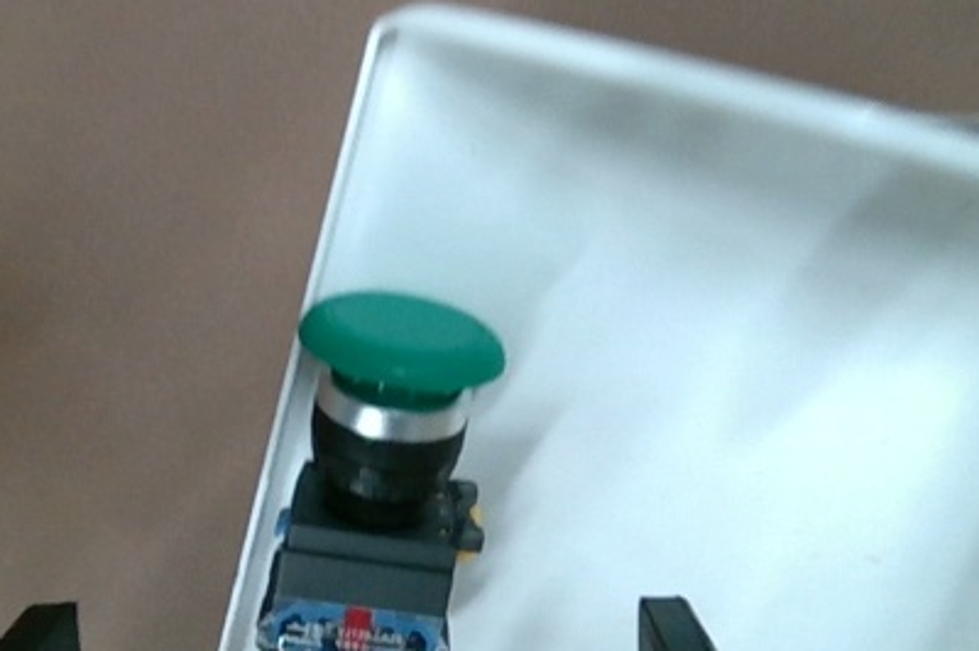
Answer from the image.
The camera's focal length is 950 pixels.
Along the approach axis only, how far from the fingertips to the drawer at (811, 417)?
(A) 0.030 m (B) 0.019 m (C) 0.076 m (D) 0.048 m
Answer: (D) 0.048 m
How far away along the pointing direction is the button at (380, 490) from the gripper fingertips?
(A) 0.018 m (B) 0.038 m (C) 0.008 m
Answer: (A) 0.018 m
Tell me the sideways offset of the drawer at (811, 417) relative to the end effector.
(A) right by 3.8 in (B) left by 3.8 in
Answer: (A) right by 3.8 in
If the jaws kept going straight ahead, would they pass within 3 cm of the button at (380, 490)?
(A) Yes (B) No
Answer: (A) Yes
